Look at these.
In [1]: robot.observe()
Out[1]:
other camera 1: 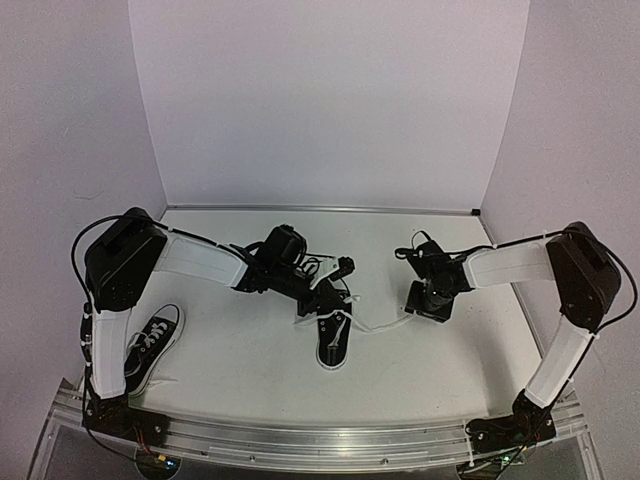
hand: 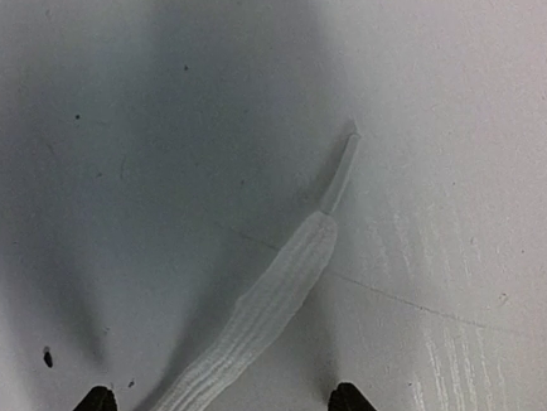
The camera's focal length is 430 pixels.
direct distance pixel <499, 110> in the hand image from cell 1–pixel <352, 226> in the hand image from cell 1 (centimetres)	5
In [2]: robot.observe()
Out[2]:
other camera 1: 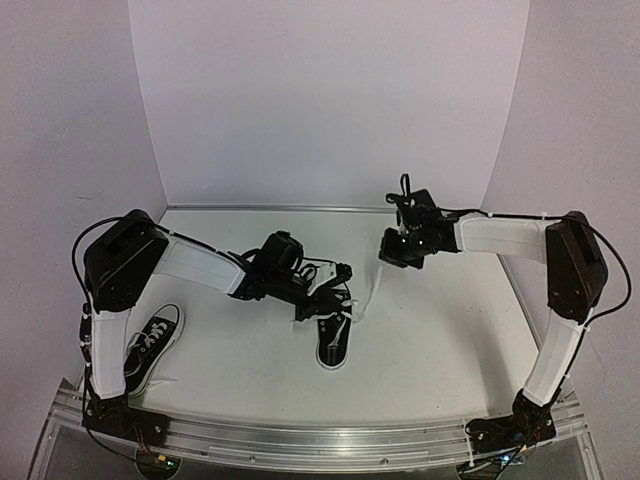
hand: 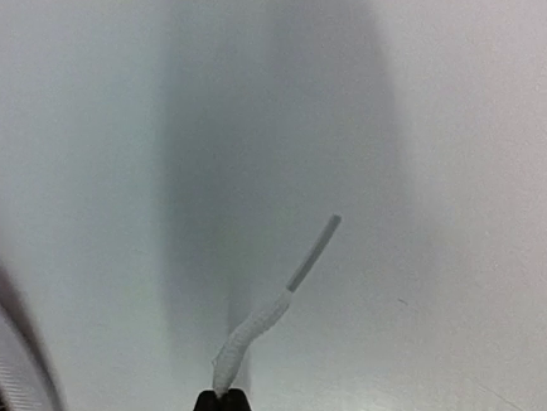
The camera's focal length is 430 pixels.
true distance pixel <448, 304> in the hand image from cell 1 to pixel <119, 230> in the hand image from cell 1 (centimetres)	8
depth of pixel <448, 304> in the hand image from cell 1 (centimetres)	10
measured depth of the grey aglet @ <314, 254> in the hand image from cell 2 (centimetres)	15
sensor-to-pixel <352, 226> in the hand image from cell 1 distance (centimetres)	10
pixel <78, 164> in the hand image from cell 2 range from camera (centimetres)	17
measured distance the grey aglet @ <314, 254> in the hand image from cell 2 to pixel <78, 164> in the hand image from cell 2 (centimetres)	10
